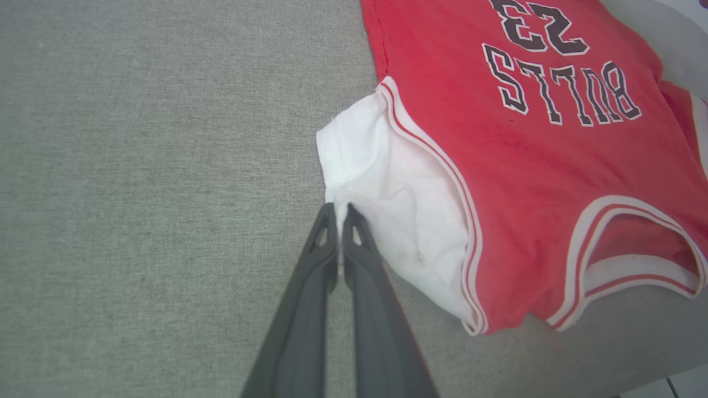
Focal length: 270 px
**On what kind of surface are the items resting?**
A grey, fabric-like surface

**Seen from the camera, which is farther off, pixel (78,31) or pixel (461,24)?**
pixel (461,24)

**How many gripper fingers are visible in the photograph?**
Two gripper fingers

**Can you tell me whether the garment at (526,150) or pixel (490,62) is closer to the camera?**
the garment at (526,150)

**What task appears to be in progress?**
The gripper appears to be grasping and handling clothing, possibly to fold or arrange it.

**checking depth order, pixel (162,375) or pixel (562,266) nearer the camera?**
pixel (162,375)

